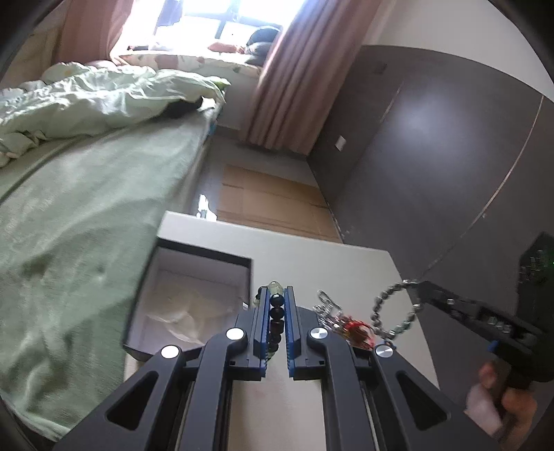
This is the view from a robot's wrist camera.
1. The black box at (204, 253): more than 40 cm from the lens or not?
No
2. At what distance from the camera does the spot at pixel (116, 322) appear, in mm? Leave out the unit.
162
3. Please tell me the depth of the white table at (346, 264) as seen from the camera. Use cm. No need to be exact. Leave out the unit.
36
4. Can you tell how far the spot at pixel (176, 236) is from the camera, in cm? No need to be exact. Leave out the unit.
27
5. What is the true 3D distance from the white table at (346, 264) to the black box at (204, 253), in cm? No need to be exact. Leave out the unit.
25
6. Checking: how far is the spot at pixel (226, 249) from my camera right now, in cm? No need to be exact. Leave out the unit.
29
